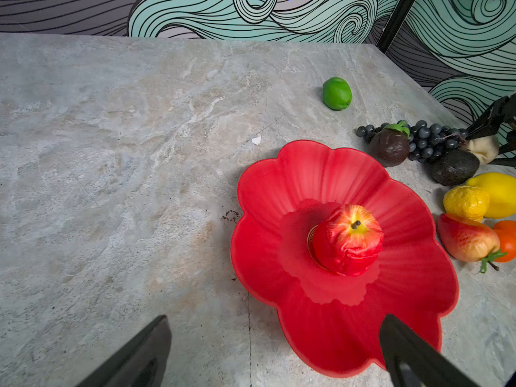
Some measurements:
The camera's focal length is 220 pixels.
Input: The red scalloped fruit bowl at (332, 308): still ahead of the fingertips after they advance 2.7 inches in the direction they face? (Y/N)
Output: Y.
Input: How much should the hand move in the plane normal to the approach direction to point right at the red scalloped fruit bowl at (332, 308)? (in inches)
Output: Move 2.5 inches to the right and 4.5 inches down.
